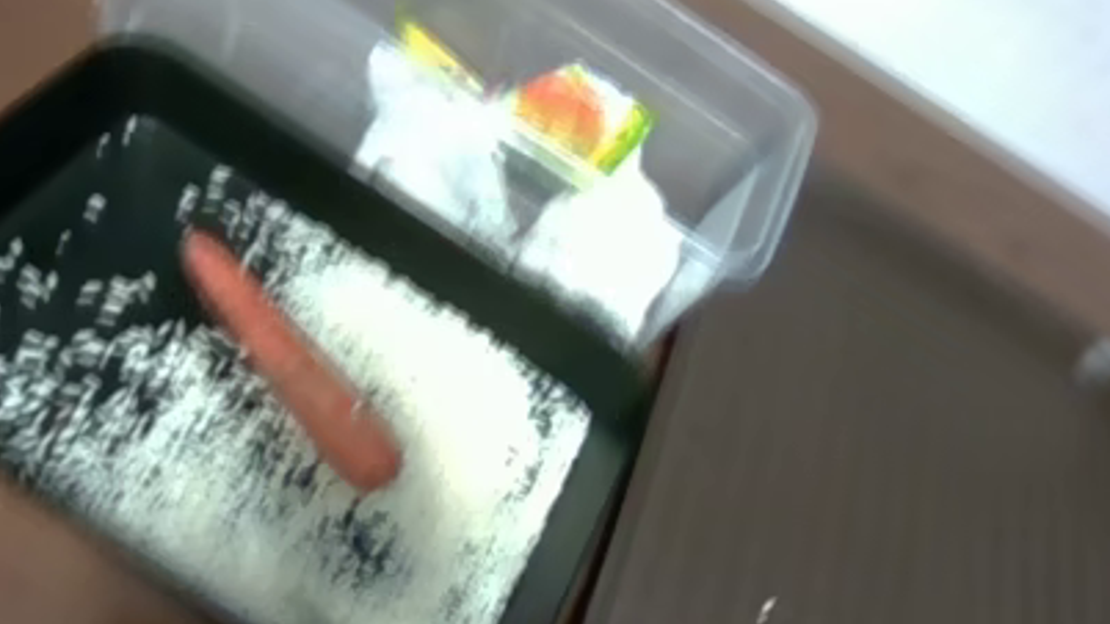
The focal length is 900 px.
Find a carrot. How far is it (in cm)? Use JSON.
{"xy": [343, 426], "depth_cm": 33.4}
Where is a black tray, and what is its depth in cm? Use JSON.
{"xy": [12, 180], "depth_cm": 35.2}
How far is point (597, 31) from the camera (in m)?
0.43
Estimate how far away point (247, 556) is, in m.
0.32
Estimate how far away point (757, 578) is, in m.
0.39
